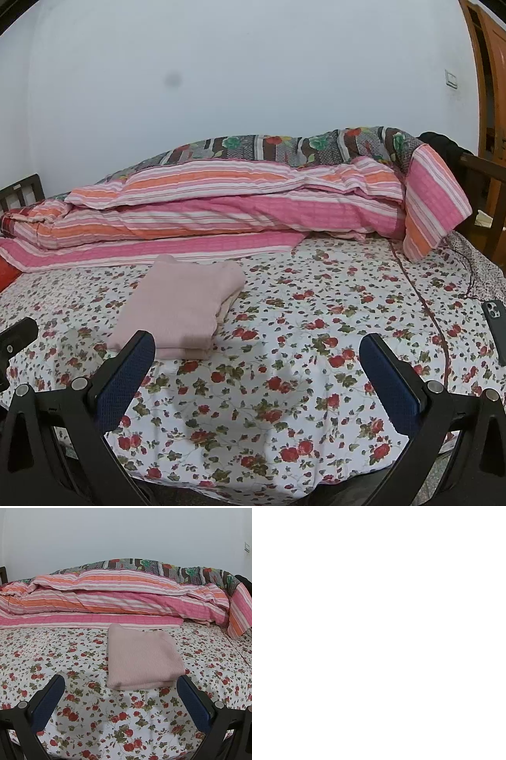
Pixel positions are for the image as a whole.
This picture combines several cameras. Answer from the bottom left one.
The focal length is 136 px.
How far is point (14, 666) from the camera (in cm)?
33.7
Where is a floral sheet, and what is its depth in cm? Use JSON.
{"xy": [34, 667], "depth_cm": 34.9}
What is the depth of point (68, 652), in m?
0.422
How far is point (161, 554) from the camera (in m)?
0.681
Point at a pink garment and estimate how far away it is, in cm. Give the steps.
Location: (140, 658)
Opposite edges: (107, 656), (181, 656)
Apparent size = 181 - 107 = 74 px
Physical size ≈ 19.8 cm
Depth = focal length · physical size / apparent size = 136 · 19.8 / 74 = 36.4 cm
